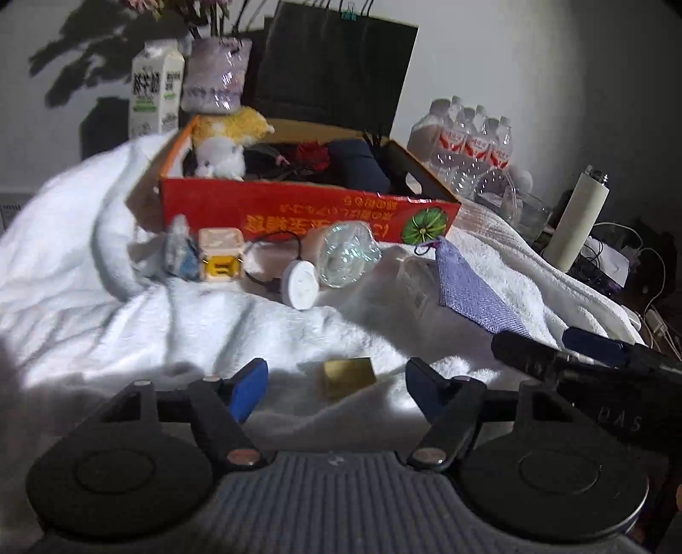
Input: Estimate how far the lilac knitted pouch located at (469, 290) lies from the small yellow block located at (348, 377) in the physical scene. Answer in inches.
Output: 4.2 in.
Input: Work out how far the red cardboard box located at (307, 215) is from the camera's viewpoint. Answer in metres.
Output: 0.306 m.
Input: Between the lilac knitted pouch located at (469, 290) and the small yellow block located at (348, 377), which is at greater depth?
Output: The lilac knitted pouch.
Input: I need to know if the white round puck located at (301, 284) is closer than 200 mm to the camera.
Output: No.
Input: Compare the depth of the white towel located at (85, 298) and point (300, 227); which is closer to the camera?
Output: The white towel located at (85, 298).
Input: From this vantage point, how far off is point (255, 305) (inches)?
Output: 8.5 in.
